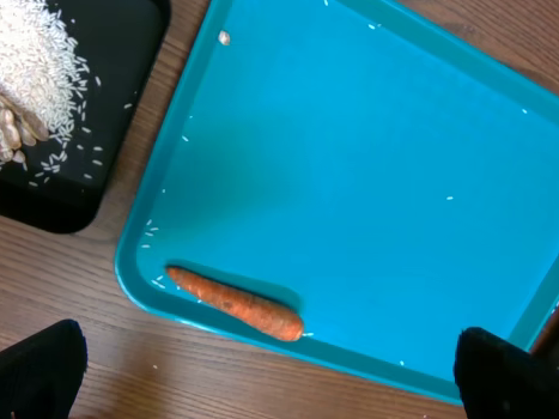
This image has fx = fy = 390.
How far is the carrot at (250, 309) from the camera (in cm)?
33.1
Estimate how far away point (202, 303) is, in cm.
34.2
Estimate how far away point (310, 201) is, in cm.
33.3
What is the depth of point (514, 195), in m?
0.362
